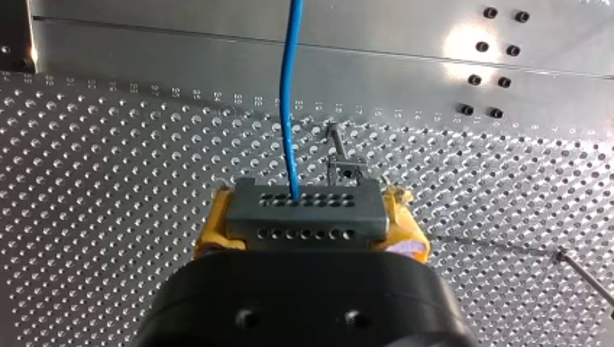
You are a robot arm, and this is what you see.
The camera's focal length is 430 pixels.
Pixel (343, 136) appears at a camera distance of 0.443 m.
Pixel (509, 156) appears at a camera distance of 0.454 m.
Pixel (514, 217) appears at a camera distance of 0.481 m.
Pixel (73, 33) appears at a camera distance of 0.402 m.
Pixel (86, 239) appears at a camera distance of 0.482 m.
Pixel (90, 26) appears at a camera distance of 0.400 m.
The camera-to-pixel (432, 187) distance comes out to 0.469 m.
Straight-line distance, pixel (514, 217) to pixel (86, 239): 0.474 m.
